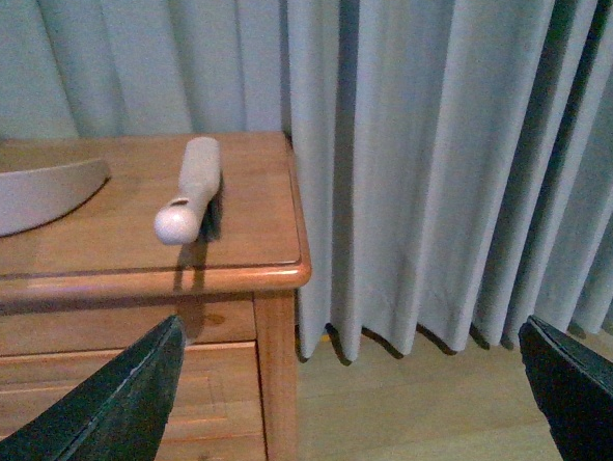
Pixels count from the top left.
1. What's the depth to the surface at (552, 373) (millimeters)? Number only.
86
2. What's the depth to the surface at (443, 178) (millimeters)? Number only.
732
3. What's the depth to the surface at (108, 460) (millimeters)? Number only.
71
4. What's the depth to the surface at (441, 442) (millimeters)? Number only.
769
